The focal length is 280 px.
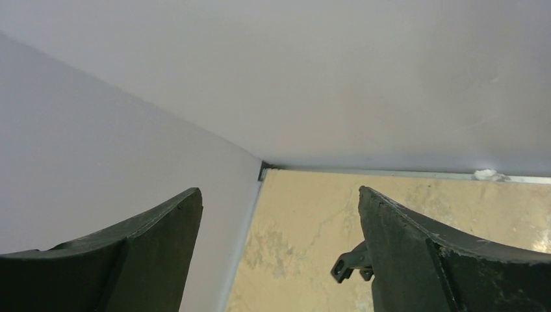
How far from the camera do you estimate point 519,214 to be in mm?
353

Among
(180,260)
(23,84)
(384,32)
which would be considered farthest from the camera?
(23,84)

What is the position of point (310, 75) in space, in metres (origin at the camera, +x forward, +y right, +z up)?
(0.336, 0.036, 0.101)

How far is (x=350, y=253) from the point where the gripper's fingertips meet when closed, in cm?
6.7

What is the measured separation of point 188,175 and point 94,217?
20.2 cm

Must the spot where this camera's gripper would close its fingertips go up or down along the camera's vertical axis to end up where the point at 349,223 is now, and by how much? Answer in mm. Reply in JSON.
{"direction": "down", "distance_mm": 93}

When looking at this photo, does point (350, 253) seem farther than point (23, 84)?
No

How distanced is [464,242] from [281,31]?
255 mm

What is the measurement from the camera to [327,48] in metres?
0.28

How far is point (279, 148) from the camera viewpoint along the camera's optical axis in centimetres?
64.5

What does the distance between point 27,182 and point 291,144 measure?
0.47 metres

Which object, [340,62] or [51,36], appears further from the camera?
[51,36]

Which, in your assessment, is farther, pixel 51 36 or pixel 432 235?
pixel 51 36

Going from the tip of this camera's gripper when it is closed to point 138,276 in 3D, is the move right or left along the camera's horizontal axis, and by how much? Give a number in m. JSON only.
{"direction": "left", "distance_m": 0.040}

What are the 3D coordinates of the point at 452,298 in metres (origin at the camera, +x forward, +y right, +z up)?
(0.069, 0.042, -0.034)

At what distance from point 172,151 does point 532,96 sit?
2.010 feet

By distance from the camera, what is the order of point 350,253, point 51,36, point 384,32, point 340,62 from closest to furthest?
1. point 350,253
2. point 384,32
3. point 340,62
4. point 51,36

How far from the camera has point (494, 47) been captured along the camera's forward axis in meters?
0.23

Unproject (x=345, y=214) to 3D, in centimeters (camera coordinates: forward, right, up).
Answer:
(54.1, 12.3, -10.5)

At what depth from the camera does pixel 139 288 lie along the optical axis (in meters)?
0.08

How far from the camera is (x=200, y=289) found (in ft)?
2.24

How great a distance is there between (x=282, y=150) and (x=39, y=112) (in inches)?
18.12

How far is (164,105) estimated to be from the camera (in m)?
0.60

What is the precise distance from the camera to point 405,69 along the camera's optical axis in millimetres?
280

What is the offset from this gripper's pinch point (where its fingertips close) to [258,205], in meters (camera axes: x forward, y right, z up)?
(0.598, -0.056, -0.094)

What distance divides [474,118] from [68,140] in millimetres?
642

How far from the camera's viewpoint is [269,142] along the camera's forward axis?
0.63 metres
